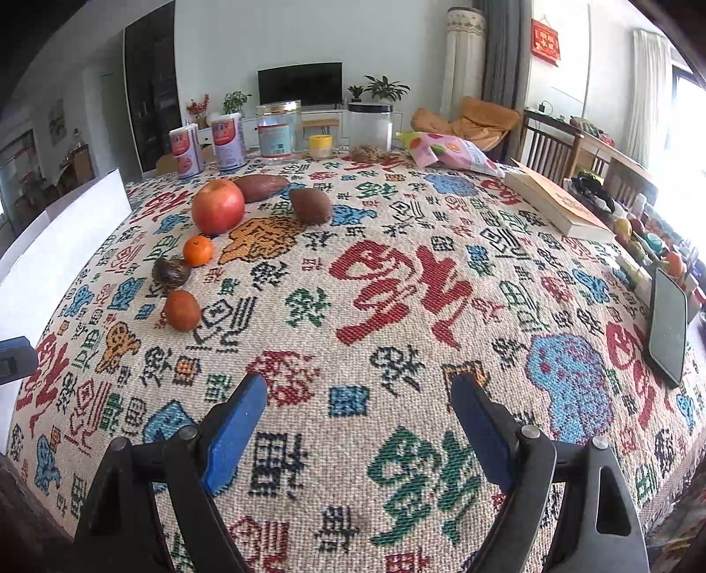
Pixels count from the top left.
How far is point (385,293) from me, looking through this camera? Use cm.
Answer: 21.3 cm
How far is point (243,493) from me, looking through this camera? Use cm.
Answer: 10.7 cm
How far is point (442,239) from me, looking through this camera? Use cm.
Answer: 26.4 cm
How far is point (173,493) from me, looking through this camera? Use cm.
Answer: 4.1 cm
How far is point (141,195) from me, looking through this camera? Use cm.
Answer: 42.8 cm
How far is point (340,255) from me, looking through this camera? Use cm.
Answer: 24.8 cm
